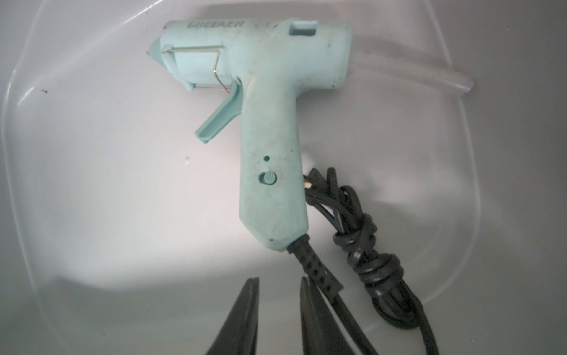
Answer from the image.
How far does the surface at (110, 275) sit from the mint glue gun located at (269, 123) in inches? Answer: 9.3 in
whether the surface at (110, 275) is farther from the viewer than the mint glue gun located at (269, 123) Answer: yep
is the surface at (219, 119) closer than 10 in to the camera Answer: yep
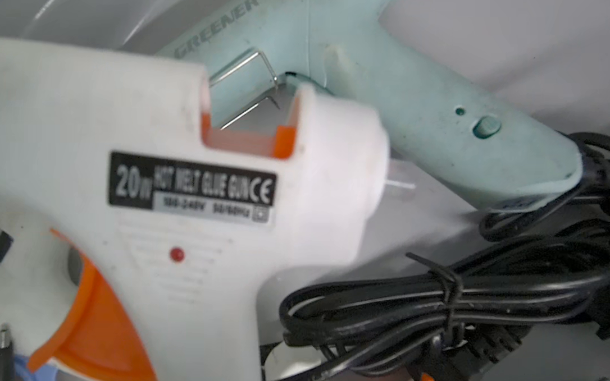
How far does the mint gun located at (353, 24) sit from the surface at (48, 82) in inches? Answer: 5.5 in
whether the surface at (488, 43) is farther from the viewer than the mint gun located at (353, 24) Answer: yep
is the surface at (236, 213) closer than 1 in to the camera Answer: nope
